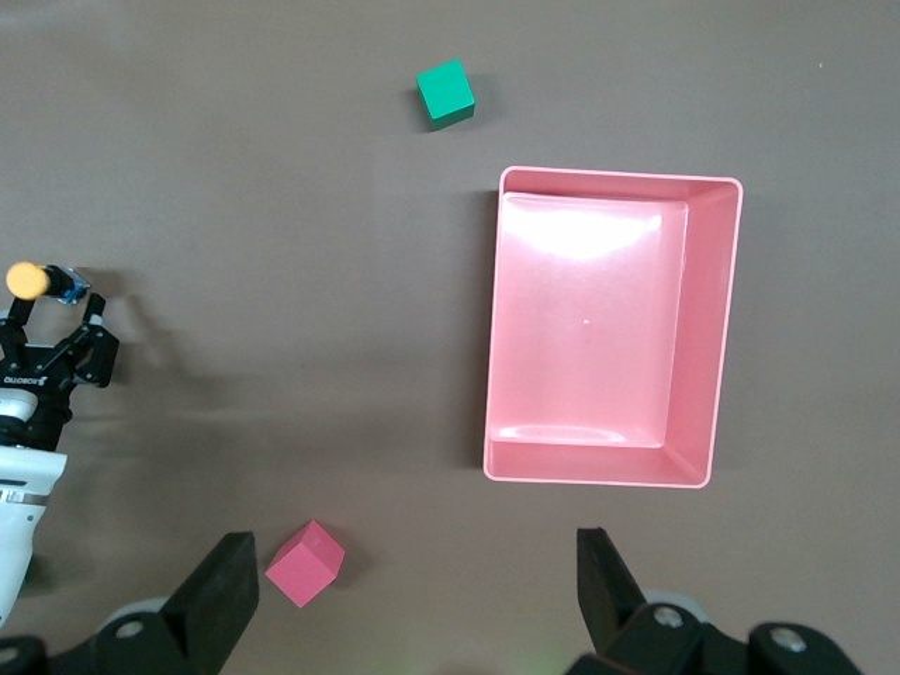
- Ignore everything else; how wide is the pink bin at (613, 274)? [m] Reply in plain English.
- To fit around the pink bin at (613, 274), the fingers should spread 0.250 metres.
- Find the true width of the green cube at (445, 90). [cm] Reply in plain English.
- The span of the green cube at (445, 90) from edge to edge is 5.1 centimetres.
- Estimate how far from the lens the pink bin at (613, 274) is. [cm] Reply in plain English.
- The pink bin at (613, 274) lies at roughly 63.9 centimetres from the camera.
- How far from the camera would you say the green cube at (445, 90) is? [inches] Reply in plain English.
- The green cube at (445, 90) is at a depth of 22.3 inches.
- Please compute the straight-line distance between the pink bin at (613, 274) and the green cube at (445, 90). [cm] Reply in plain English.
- The estimated distance from the green cube at (445, 90) to the pink bin at (613, 274) is 27.9 centimetres.
